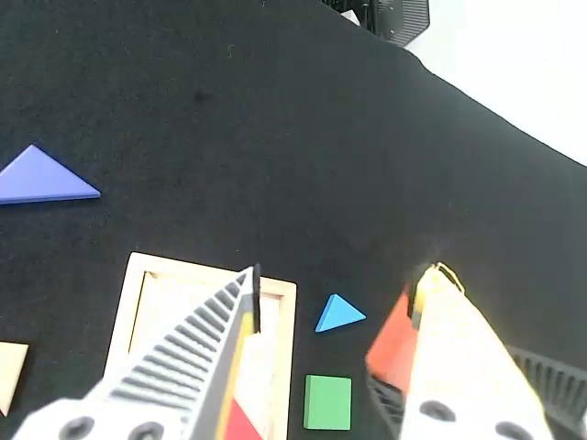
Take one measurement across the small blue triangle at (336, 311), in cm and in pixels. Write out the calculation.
Physical size ≈ 2.6 cm
Edges: (331, 294), (341, 326)
Size in the image = √((341 − 331)² + (326 − 294)²) = 34 px
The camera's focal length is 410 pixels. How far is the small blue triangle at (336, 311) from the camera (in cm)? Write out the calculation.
Depth = focal length × physical size ÷ size in the image = 410 × 2.6 ÷ 34 = 31.4 cm
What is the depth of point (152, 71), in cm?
33.0
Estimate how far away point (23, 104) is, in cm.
27.3
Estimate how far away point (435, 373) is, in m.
0.08
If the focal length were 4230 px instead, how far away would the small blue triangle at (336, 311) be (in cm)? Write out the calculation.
Depth = focal length × physical size ÷ size in the image = 4230 × 2.6 ÷ 34 = 323.5 cm
